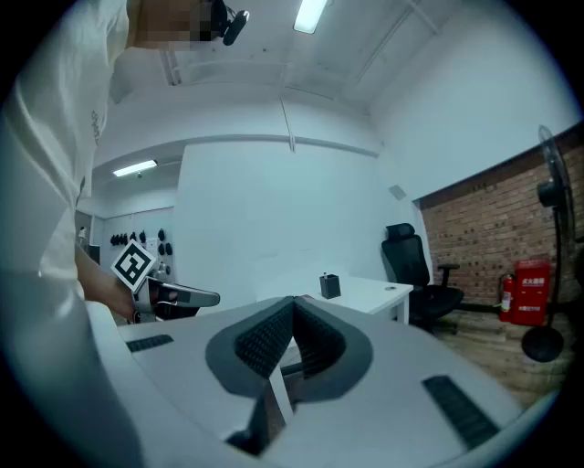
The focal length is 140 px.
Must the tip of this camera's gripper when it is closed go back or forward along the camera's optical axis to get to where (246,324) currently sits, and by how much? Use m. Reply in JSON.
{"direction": "back", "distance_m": 0.039}

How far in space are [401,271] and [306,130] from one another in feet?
5.704

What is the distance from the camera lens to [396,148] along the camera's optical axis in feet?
4.635

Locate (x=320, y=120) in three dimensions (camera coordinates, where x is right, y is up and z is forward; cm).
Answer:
(33.6, 135.7, 137.2)

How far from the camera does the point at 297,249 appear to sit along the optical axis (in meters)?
1.067

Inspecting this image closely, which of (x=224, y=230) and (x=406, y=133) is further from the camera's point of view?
(x=406, y=133)

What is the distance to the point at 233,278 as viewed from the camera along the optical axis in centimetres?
90.8

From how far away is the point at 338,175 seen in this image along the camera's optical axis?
4.330 ft

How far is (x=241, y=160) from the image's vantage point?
42.35 inches

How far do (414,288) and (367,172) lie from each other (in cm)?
132.6

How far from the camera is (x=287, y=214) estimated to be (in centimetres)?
109.8

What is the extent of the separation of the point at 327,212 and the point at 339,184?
0.365 metres

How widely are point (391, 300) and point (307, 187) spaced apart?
40.68 inches

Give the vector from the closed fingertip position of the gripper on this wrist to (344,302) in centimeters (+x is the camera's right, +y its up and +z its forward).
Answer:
(26.8, -29.6, 52.5)

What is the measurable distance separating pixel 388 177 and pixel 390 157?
0.305 meters

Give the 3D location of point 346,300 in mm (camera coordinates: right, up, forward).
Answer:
(276, -347, 646)

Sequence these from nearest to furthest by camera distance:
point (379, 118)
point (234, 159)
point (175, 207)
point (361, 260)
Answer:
point (175, 207) < point (234, 159) < point (361, 260) < point (379, 118)

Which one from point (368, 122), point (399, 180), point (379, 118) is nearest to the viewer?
point (399, 180)

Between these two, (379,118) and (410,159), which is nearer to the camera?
(410,159)

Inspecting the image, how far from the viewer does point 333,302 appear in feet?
2.153

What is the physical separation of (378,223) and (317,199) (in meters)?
0.750

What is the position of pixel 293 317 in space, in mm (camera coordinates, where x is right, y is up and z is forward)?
(0, -68, 100)

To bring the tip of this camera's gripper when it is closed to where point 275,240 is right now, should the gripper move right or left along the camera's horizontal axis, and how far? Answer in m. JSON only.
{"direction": "left", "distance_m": 0.127}

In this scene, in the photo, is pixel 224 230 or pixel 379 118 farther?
pixel 379 118

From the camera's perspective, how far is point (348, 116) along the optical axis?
1.545 meters

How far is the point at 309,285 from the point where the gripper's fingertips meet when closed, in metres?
1.008

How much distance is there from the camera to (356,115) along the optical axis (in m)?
1.615
